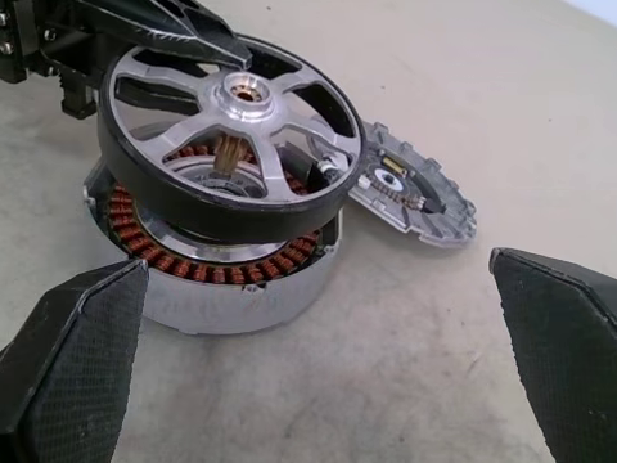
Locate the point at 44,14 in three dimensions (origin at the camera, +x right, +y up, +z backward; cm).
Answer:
(-7.7, 6.3, -14.4)

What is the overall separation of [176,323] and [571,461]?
10.9 cm

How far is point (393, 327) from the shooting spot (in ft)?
0.59

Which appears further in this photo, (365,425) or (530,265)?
(365,425)

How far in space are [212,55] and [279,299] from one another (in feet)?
0.24

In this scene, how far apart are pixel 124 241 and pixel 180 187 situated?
0.04m

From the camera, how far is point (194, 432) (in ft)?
0.45

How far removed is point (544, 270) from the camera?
0.09 m

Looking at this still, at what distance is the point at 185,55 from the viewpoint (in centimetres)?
14.0

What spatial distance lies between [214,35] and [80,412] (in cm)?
10.7

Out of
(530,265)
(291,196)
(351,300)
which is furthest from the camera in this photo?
(351,300)

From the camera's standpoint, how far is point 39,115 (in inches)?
8.21

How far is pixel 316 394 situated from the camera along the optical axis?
6.06 inches

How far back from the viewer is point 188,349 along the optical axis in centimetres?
15.5

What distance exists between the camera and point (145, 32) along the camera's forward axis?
0.444 ft

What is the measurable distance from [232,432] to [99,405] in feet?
0.24

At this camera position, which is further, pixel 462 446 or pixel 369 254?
pixel 369 254

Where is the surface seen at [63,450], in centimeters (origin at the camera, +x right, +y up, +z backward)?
(-3.1, -2.8, -6.2)

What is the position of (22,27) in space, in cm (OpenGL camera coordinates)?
(-8.3, 5.9, -14.2)

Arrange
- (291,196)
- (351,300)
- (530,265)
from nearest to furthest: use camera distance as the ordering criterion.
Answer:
(530,265) < (291,196) < (351,300)

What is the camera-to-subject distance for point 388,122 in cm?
28.0
